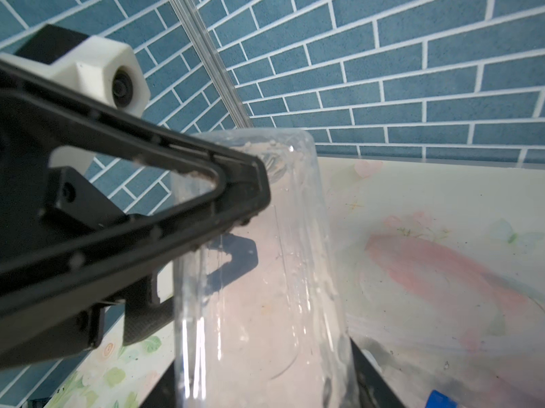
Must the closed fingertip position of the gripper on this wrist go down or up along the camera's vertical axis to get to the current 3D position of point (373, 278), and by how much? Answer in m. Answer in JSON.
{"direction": "down", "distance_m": 0.041}

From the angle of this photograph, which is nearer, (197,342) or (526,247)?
(197,342)

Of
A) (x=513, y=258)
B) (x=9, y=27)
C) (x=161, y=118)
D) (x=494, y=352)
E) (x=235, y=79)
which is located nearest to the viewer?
(x=494, y=352)

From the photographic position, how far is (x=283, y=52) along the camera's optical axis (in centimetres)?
46.1

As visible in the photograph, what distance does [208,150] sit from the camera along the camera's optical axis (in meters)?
0.070

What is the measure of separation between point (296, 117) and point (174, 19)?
0.327 m

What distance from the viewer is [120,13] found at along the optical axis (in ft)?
1.436

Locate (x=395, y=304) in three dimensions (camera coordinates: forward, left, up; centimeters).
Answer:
(28.1, -14.9, -11.5)

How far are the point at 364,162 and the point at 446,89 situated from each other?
0.160 meters

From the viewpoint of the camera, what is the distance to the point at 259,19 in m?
0.444

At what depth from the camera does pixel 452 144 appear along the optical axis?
39.9cm

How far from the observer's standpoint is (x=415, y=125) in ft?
1.355

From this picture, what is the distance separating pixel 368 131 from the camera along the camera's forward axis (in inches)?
18.67

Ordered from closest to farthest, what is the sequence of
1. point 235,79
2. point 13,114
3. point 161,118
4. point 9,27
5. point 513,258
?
point 13,114
point 513,258
point 9,27
point 161,118
point 235,79

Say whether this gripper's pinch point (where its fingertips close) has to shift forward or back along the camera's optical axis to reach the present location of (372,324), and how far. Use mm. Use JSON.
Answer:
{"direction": "forward", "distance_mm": 182}

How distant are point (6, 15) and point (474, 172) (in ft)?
2.382

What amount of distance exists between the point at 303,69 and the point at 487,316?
0.448 metres

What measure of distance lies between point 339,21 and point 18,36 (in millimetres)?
489

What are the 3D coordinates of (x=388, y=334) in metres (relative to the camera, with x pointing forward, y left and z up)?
(0.262, -0.132, -0.140)

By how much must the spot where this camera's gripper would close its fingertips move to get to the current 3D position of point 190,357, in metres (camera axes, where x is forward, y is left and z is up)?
(-0.021, 0.023, 0.008)

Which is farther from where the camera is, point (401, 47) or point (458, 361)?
point (401, 47)

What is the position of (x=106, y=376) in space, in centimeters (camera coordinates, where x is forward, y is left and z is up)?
(38.0, 28.9, -28.1)

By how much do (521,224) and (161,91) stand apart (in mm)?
639

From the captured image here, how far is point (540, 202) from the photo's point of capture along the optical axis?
29.4 centimetres

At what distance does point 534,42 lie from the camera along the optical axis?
0.275 meters

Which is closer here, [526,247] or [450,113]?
[526,247]

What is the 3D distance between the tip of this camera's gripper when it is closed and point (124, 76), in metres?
0.150
